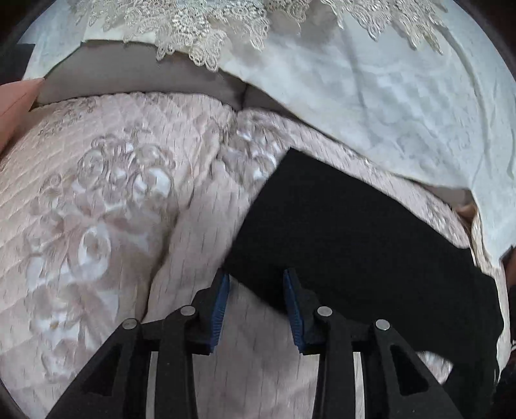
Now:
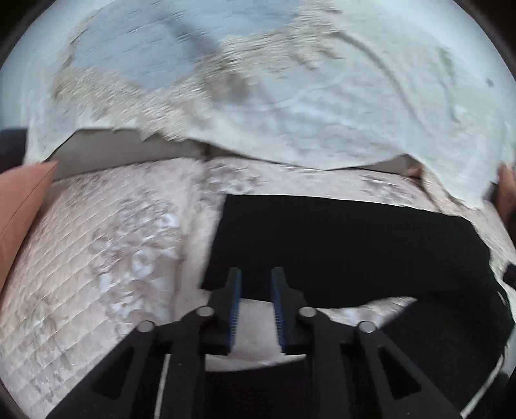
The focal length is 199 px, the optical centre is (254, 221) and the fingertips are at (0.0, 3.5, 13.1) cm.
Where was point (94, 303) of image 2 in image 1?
[20, 305]
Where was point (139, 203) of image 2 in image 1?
[120, 143]
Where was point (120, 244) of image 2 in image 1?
[69, 207]
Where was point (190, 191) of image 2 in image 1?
[203, 143]
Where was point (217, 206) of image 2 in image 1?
[240, 176]
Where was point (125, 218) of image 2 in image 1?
[91, 163]
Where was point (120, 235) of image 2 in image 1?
[74, 192]
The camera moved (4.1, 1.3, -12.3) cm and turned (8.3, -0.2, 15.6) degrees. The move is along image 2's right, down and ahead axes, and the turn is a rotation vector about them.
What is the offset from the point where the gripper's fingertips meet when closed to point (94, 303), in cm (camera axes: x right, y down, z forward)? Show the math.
Same point in image 1: (20, 305)
Lens distortion: too large to triangulate
Depth by eye ≈ 16.2 cm
Right of the camera ≈ -18.8 cm
Down from the camera ≈ 9.6 cm
Offset = (right, down, depth) - fingertips = (-18.8, 9.6, 16.2) - (0.0, 3.5, 13.1) = (-18.8, 6.1, 3.1) cm
Would closing now pinch that exact spot? no
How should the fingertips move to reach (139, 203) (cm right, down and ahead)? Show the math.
Same point in image 1: (120, 143)
Lens distortion: too large to triangulate
Depth by eye ≈ 29.1 cm
Right of the camera ≈ -19.2 cm
Down from the camera ≈ -3.1 cm
Offset = (right, down, depth) - fingertips = (-19.2, -3.1, 29.1) - (0.0, 3.5, 13.1) = (-19.2, -6.6, 16.0) cm
Would closing now pinch that exact spot? no
